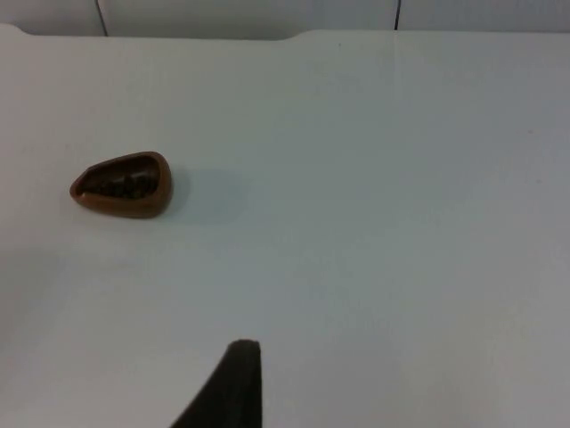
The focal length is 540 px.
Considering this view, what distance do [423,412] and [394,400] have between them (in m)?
0.02

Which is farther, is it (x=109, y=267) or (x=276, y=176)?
(x=276, y=176)

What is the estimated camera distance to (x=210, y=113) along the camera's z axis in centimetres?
61.5

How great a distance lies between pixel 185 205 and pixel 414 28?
1.327 feet

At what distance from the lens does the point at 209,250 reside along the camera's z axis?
1.602 feet

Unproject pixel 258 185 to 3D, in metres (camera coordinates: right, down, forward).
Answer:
(-0.025, -0.044, 0.540)

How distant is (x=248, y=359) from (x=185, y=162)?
478 mm

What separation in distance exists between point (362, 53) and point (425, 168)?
0.709ft

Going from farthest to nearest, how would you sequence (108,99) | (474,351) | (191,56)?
(191,56) → (108,99) → (474,351)

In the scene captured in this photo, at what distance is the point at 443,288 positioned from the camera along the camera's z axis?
0.45m

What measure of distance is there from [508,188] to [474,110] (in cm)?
12.1

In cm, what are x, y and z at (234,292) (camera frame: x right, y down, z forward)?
(-4.2, 5.3, 45.9)

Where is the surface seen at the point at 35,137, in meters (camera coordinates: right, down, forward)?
(-0.271, -0.100, 0.596)

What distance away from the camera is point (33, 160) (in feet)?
1.88

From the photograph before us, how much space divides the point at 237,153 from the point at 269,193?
6.9 centimetres

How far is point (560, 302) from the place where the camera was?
44.2 centimetres

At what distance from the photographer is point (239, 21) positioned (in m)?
0.73

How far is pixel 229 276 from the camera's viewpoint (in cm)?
46.9

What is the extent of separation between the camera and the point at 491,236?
1.600ft

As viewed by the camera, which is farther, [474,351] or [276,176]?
[276,176]

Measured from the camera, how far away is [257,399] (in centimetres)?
10.6

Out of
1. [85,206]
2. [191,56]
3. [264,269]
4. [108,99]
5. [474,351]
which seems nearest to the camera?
[474,351]

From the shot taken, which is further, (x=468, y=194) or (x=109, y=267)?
(x=468, y=194)
